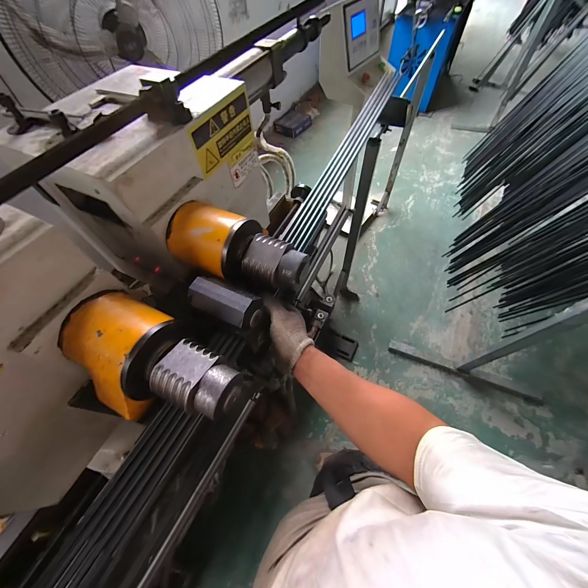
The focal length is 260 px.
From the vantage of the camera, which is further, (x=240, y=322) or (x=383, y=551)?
(x=240, y=322)

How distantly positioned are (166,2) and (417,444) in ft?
5.445

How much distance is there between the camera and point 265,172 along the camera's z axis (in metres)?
1.477

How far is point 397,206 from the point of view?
2.208 m

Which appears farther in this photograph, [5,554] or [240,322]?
[5,554]

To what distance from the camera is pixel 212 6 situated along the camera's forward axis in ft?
3.600

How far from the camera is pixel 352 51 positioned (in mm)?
1263

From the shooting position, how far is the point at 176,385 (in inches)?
13.33

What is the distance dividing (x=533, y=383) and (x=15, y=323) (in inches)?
79.33

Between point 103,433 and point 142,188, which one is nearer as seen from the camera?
point 142,188

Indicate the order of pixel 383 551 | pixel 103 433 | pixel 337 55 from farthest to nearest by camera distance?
1. pixel 337 55
2. pixel 103 433
3. pixel 383 551

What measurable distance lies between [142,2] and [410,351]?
78.96 inches

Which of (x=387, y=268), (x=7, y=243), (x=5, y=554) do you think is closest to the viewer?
(x=7, y=243)

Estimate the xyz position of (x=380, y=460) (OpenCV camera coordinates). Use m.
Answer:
(0.124, 0.239, 0.371)

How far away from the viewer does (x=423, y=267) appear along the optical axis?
6.306 feet

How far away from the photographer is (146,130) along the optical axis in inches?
18.23

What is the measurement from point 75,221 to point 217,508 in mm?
1276

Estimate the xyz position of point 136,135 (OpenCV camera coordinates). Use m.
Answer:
(-0.279, -0.280, 0.458)

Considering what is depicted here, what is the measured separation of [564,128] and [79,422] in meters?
2.028

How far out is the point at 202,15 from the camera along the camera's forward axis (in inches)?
43.22

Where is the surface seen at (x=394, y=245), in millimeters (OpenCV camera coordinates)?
(788, -381, 2034)

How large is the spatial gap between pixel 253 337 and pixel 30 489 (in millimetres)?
475

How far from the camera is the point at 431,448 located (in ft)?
1.065
